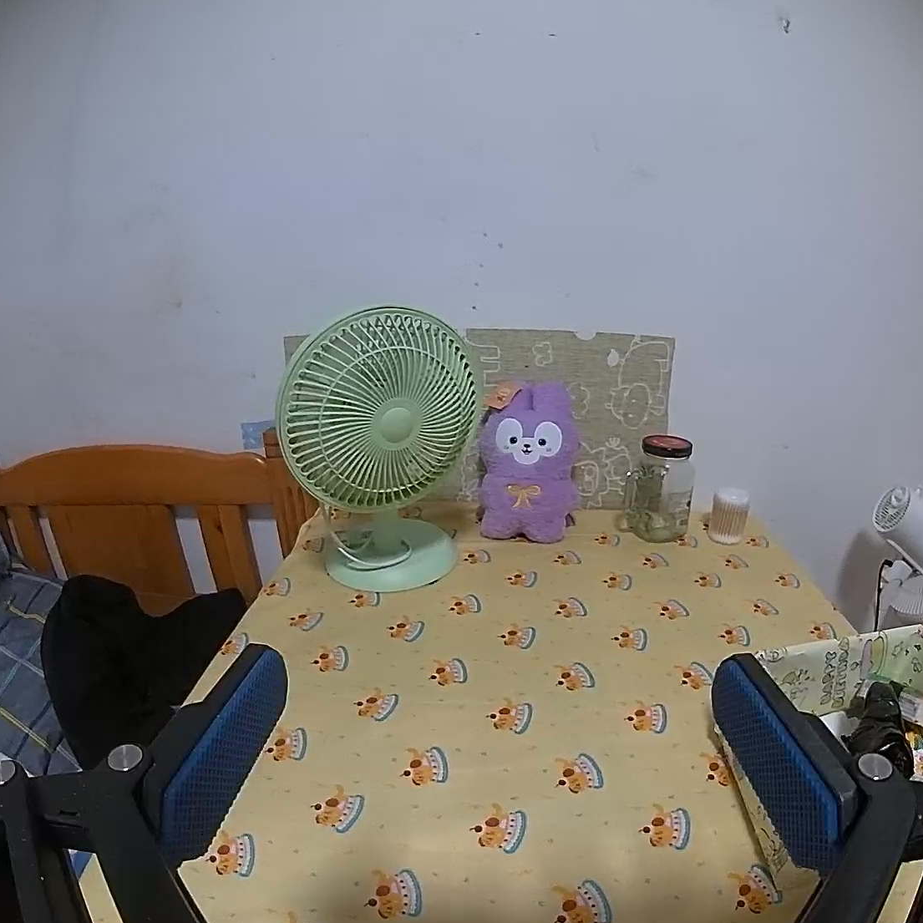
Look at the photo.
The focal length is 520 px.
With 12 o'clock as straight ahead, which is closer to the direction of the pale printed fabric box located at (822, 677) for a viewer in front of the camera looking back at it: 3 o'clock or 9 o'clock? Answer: 9 o'clock
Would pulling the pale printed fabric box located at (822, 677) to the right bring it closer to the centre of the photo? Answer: no
